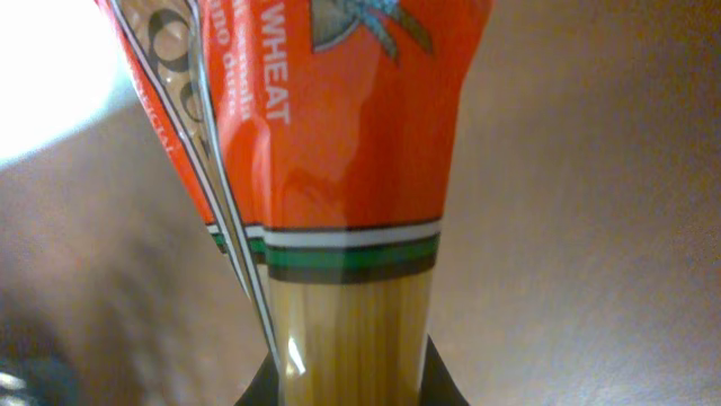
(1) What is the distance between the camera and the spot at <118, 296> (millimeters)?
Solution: approx. 320 millimeters
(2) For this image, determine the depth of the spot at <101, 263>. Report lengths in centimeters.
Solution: approx. 32.9 centimeters
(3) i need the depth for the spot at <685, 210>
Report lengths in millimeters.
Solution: approx. 201 millimeters
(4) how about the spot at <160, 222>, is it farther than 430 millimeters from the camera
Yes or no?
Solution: no
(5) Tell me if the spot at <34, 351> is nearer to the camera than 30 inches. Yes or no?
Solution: yes
